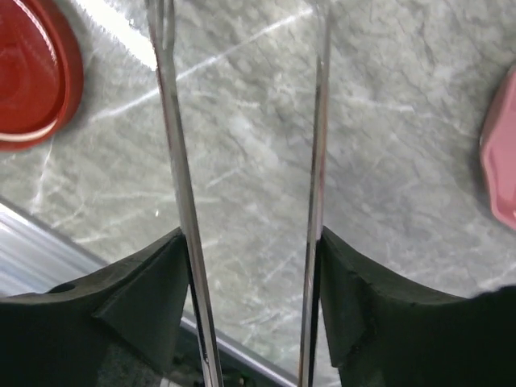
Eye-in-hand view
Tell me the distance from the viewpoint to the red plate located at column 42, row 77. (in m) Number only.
0.198
